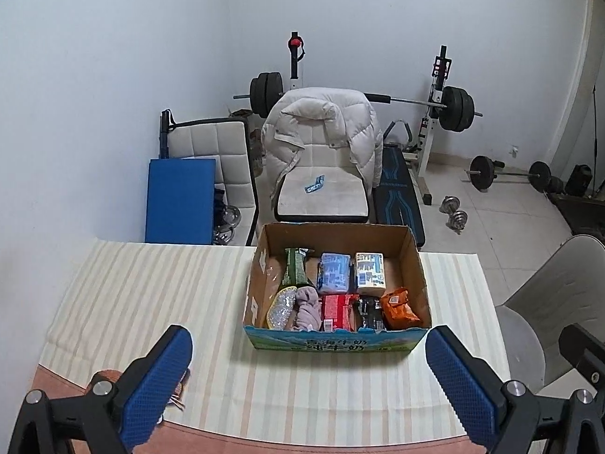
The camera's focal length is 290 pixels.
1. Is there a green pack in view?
yes
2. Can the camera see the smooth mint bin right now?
no
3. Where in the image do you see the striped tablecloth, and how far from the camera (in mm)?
(x=157, y=291), 605 mm
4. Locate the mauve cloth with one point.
(x=307, y=308)
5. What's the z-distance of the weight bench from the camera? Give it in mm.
roughly 1610 mm
